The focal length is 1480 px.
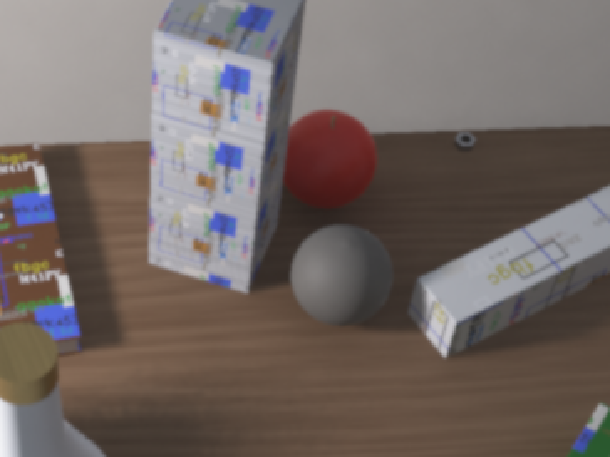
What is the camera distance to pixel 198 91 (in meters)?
0.88

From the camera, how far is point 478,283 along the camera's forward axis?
3.215ft

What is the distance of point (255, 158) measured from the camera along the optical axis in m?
0.90

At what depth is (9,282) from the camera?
971mm

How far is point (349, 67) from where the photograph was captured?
154.9 cm

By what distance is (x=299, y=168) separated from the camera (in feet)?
3.35

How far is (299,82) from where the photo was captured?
5.106 ft

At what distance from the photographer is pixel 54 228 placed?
100.4 cm

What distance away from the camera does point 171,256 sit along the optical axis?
3.284 ft
